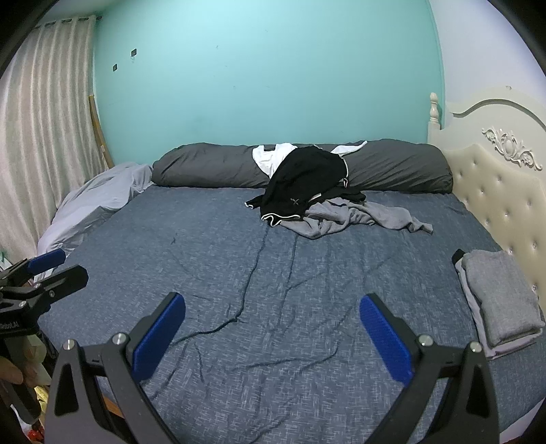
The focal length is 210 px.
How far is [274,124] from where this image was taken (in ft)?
3.958

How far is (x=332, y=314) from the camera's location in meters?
0.464

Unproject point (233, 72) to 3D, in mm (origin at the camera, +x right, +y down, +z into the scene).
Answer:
(-254, -1047, 1038)

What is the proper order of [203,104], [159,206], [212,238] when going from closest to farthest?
[212,238] < [159,206] < [203,104]

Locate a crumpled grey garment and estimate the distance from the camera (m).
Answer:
[358, 214], 0.752 m

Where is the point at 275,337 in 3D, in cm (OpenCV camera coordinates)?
(0.6, 23.2, 43.3)

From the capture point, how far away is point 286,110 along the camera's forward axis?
3.751ft

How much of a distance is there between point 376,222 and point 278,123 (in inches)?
34.74

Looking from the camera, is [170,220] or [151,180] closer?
[170,220]

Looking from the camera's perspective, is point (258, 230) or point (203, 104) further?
point (203, 104)

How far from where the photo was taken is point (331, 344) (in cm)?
39.9

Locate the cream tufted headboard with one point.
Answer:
[504,191]

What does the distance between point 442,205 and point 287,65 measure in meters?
1.167

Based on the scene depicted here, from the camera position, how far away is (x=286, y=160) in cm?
94.8

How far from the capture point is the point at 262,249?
68.4cm

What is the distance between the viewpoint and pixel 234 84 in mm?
1087

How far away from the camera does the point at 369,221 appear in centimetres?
74.8

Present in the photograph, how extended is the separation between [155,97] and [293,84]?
1056 mm

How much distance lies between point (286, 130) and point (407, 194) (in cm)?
81.9

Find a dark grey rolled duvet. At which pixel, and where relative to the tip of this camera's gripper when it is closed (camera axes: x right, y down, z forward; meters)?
(204, 168), offset (-0.389, -0.408, 0.977)
